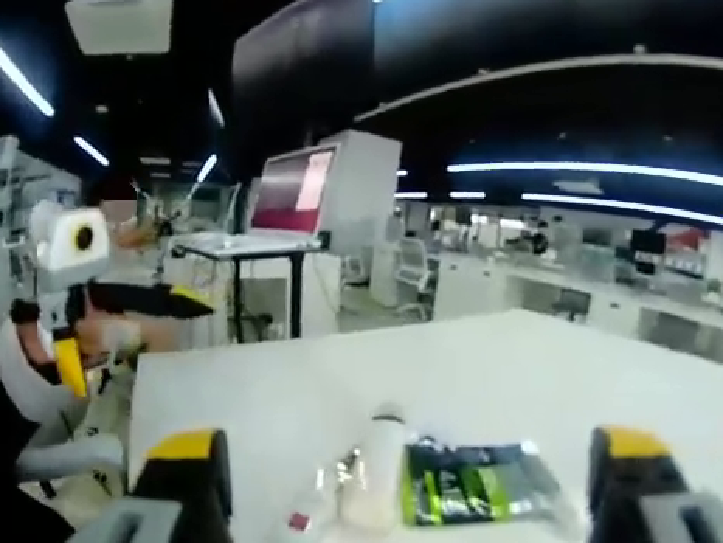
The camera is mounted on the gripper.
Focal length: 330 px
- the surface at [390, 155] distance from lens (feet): 16.4
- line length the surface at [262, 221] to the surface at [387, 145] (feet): 14.9
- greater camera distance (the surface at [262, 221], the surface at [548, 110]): surface at [548, 110]
